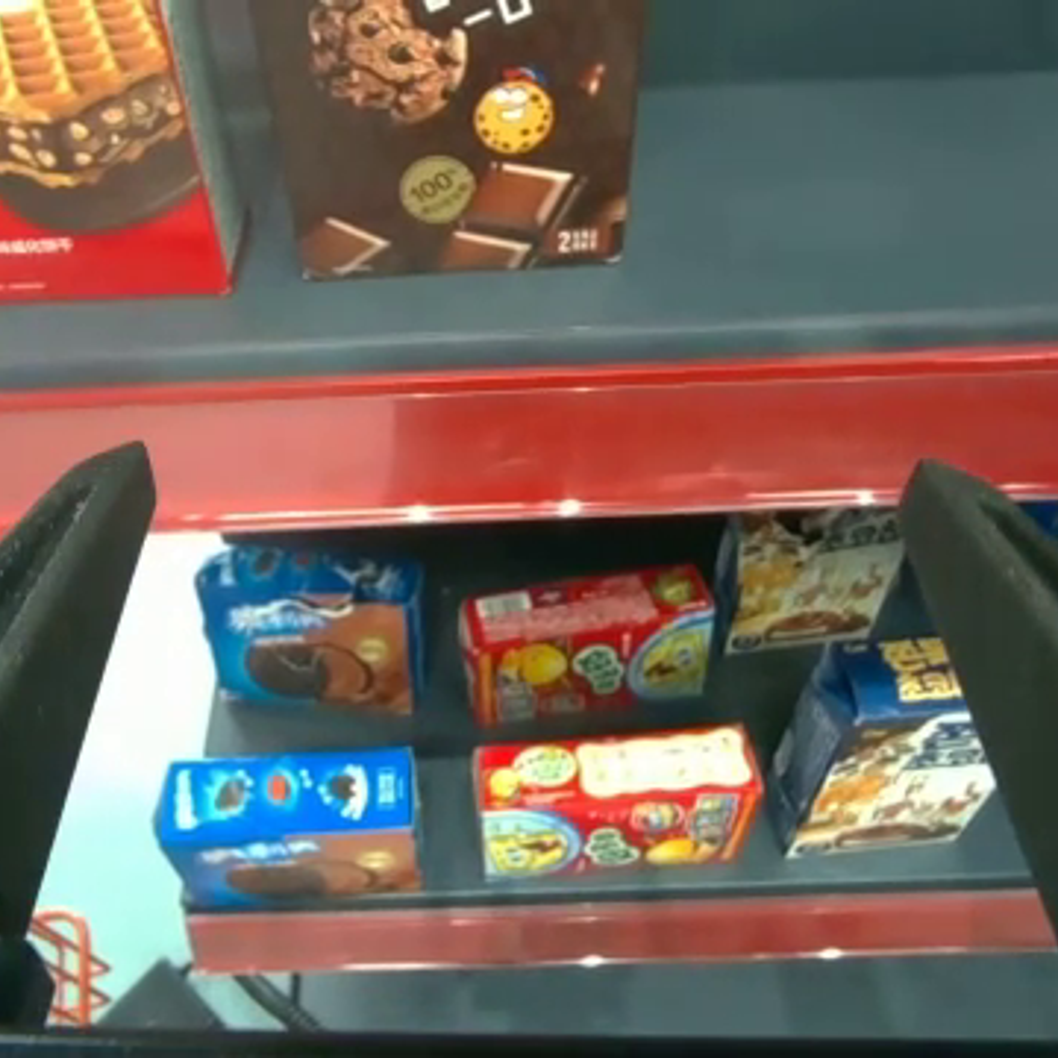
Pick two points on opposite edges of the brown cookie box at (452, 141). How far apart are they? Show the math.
Actual span ~ 8.5 cm
Endpoints: (277, 141), (633, 141)
Span in pixels = 633 - 277 = 356 px
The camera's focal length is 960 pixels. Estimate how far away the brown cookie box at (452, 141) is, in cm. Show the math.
Depth = focal length * actual span / span in pixels = 960 * 8.5 / 356 = 22.9 cm
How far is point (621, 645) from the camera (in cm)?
56.2
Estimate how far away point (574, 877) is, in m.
0.533
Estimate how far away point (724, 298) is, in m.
0.246
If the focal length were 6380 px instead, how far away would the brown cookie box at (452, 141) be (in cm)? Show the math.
Depth = focal length * actual span / span in pixels = 6380 * 8.5 / 356 = 152.3 cm
